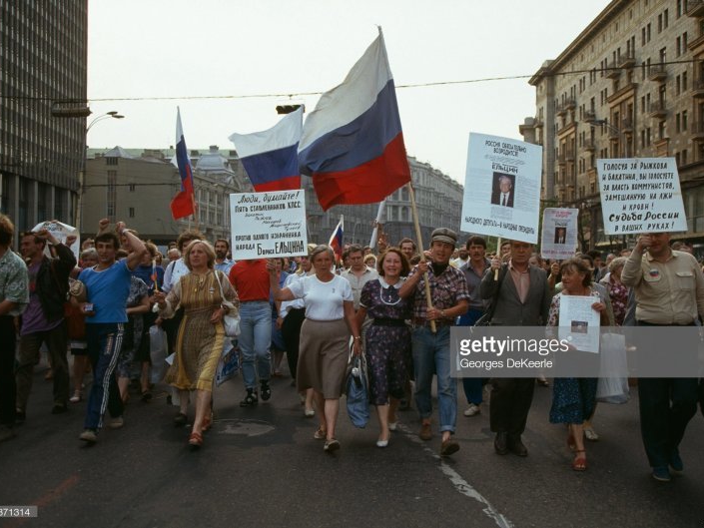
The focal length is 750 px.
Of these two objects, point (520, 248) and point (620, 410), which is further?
point (620, 410)

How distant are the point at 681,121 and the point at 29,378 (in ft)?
159

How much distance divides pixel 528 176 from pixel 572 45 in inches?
2902

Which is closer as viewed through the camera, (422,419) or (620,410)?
(422,419)

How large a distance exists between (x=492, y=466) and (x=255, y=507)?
7.11 ft

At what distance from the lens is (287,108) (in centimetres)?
1934

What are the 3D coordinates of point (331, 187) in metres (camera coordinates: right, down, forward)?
(-0.22, -0.82, 8.01)

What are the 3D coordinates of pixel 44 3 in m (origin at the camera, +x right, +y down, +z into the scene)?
(-31.05, -26.33, 76.66)

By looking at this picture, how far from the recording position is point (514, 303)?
7.00 metres

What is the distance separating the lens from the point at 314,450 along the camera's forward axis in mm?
6854

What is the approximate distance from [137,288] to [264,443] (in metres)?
3.09

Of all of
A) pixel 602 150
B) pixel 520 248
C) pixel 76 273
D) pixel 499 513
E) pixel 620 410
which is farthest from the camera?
pixel 602 150

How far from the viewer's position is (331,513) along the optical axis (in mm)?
5021

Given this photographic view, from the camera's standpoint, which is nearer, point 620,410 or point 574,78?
point 620,410

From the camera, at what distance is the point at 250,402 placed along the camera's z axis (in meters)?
9.06

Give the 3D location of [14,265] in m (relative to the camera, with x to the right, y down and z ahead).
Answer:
(-3.08, 0.02, 6.94)

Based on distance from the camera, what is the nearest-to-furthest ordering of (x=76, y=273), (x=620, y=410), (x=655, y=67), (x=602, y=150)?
(x=620, y=410) → (x=76, y=273) → (x=655, y=67) → (x=602, y=150)

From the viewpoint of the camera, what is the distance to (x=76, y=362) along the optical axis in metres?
9.42

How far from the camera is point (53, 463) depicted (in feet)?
20.9

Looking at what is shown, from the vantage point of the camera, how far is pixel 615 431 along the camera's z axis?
25.3 feet

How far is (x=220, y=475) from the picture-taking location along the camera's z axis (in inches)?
236

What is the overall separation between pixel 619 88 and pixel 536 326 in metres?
60.7

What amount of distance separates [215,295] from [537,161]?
3559mm
